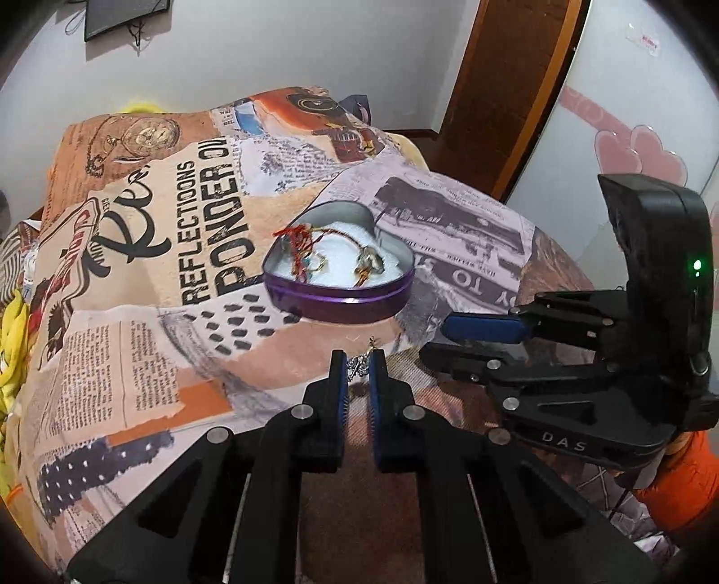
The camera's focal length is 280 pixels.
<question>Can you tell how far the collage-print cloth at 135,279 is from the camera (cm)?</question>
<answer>17.0 centimetres</answer>
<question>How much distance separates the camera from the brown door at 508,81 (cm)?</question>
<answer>124.3 centimetres</answer>
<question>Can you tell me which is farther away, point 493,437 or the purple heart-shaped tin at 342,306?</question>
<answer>the purple heart-shaped tin at 342,306</answer>
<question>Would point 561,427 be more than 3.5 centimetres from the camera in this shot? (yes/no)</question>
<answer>yes</answer>
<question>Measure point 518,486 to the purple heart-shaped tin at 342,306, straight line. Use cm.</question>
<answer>13.8 centimetres</answer>
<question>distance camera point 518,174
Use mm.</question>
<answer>1030 millimetres</answer>
